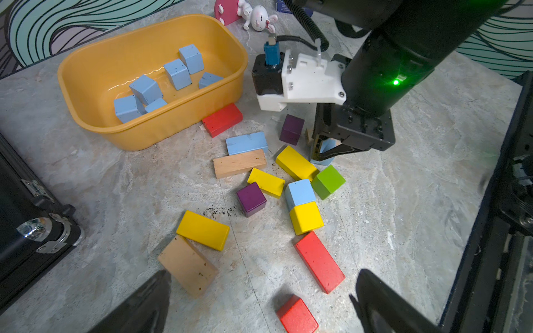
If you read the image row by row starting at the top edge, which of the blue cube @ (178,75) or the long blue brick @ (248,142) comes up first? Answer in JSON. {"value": "the blue cube"}
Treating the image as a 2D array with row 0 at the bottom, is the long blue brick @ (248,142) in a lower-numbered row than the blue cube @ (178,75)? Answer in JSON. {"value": "yes"}
